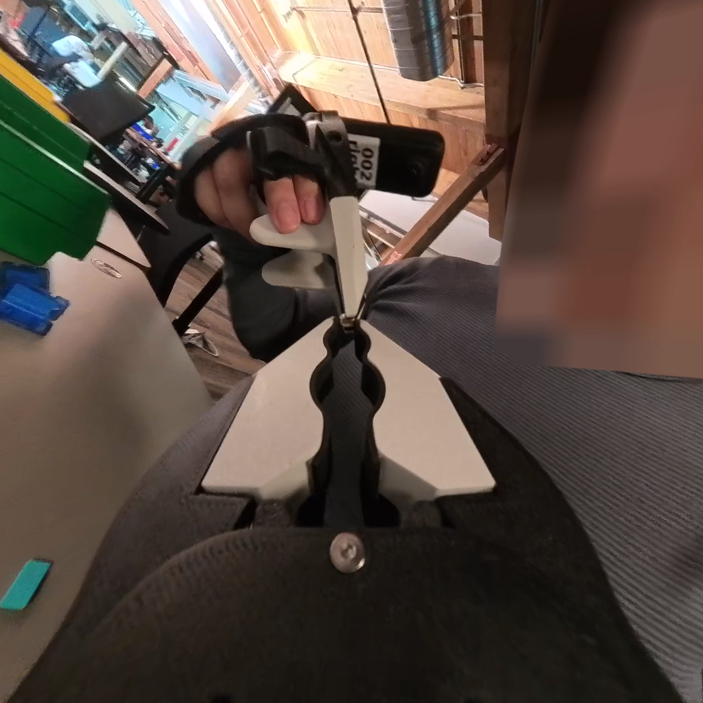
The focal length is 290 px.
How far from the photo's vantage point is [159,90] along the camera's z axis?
4.86 metres

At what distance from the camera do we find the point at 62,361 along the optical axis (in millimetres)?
221

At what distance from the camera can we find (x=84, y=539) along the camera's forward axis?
0.14 metres

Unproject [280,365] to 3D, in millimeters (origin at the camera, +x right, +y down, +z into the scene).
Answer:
(-24, 5, 101)

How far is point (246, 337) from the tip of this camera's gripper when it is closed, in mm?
269

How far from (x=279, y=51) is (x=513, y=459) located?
699.3cm

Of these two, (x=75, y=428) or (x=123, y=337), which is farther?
(x=123, y=337)

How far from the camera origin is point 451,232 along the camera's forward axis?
3687mm

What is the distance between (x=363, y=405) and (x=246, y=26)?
666.4cm

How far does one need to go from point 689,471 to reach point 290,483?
0.25 metres

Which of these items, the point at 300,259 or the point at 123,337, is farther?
the point at 123,337

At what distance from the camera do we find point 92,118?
147.6 centimetres

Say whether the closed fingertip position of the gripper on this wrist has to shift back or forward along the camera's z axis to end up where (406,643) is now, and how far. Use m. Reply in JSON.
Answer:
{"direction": "back", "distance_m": 0.111}

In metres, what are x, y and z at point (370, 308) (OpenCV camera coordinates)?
(0.022, -0.048, 0.335)

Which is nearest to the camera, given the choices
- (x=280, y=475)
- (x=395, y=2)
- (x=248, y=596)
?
(x=248, y=596)

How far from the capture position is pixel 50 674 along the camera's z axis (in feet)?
0.14

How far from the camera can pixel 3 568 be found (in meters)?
0.12

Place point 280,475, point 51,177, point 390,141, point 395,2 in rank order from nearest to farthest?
point 280,475, point 390,141, point 51,177, point 395,2

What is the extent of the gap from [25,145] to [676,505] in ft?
1.68

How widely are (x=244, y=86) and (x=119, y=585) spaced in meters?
6.88

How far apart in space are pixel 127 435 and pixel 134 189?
142.3cm

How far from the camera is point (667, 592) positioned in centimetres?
15.5

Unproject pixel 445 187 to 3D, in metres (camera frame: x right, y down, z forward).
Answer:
(1.246, -2.187, 3.929)

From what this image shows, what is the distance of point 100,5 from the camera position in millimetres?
3821

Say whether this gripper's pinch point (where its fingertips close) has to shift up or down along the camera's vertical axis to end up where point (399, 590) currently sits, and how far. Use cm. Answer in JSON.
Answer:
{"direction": "down", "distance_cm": 5.2}

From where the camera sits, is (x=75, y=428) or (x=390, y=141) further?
(x=390, y=141)

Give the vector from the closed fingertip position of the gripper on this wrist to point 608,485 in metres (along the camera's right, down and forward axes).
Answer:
(0.157, 0.097, 0.028)
